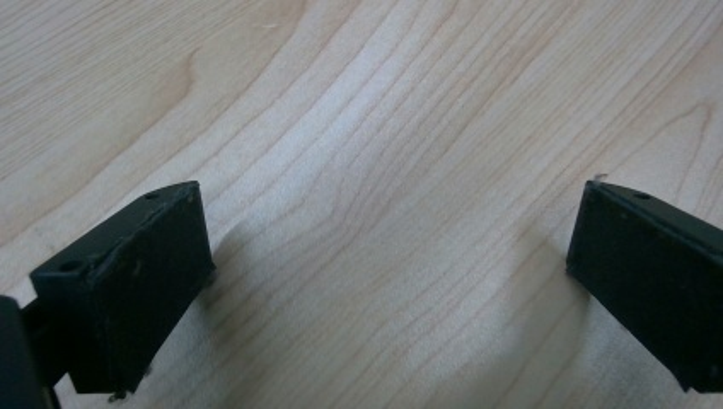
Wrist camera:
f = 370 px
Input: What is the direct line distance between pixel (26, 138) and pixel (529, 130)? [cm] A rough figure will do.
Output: Approx. 17 centimetres.
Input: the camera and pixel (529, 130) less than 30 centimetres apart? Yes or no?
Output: Yes.
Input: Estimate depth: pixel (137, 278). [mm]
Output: Approx. 64 millimetres.
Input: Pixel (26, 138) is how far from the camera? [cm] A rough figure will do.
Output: Approx. 12 centimetres.
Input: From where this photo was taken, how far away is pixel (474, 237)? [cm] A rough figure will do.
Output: Approx. 11 centimetres.
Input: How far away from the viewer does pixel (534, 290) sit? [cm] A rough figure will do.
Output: Approx. 11 centimetres.
